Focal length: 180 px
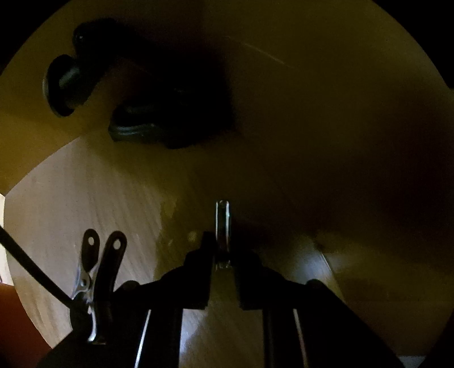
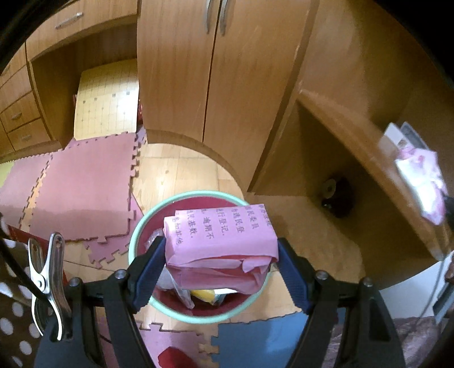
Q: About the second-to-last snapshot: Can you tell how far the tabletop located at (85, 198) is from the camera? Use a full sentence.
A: The tabletop located at (85, 198) lies at roughly 12.6 cm from the camera.
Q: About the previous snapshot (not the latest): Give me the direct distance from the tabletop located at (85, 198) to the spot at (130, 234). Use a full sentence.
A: The tabletop located at (85, 198) and the spot at (130, 234) sit about 6.3 cm from each other.
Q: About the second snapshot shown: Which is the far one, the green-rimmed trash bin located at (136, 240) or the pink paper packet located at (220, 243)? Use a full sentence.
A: Between the green-rimmed trash bin located at (136, 240) and the pink paper packet located at (220, 243), the greater distance from the camera belongs to the green-rimmed trash bin.
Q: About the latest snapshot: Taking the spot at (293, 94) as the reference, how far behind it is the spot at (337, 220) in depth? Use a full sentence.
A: The depth of the spot at (337, 220) exceeds that of the spot at (293, 94) by 23.7 cm.
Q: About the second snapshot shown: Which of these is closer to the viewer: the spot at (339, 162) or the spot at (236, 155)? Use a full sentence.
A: Measured from the camera, the closer of the spot at (339, 162) and the spot at (236, 155) is the spot at (339, 162).
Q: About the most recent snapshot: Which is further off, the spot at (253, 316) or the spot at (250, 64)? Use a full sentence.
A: Between the spot at (253, 316) and the spot at (250, 64), the one lying at greater depth is the spot at (253, 316).
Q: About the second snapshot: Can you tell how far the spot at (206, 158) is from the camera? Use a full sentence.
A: The z-distance from the camera to the spot at (206, 158) is 77.8 cm.
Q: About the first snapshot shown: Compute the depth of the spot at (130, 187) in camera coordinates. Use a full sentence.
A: The spot at (130, 187) lies at roughly 13.4 cm from the camera.
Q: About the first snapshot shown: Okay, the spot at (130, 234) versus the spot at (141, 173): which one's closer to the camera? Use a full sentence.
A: Of the two, the spot at (130, 234) and the spot at (141, 173), the one nearest the camera is the spot at (130, 234).
